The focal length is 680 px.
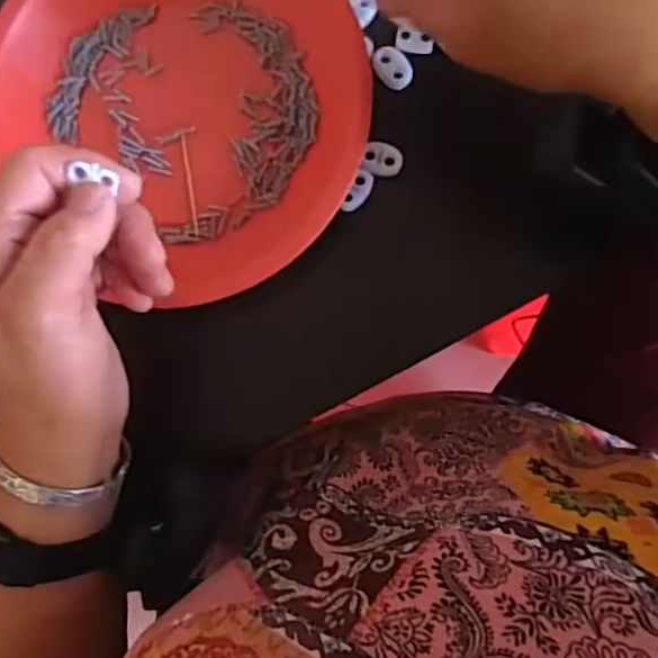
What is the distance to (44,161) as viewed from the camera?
0.24m

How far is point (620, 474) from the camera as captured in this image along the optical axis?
11.85 inches

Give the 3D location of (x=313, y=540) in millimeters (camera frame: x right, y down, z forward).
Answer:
(-7, 91, 292)

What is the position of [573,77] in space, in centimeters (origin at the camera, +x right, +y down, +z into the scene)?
(8.1, -8.5, 24.1)

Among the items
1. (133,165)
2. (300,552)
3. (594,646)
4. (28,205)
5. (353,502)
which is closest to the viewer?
(594,646)

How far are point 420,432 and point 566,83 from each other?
18.5 cm

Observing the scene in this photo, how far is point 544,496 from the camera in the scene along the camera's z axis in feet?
0.87

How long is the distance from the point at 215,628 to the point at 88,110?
0.879 ft

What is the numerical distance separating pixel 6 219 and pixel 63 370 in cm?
5.9

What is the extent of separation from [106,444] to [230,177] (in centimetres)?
15.5

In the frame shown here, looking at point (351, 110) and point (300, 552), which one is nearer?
point (300, 552)

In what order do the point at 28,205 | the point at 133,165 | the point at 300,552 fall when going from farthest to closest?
the point at 133,165 > the point at 300,552 > the point at 28,205

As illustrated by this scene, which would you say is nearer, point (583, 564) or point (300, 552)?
point (583, 564)

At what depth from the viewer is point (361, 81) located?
1.083ft

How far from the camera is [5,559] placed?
259 mm

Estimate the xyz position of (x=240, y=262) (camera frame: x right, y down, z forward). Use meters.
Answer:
(-0.043, -0.032, 0.327)

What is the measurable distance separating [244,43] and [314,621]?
0.28m

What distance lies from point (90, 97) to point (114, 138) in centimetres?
2.7

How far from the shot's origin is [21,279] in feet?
0.74

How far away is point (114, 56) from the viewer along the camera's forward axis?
357 millimetres

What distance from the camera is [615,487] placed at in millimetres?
278

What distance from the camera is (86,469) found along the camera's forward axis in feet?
0.83

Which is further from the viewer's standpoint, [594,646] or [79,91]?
[79,91]
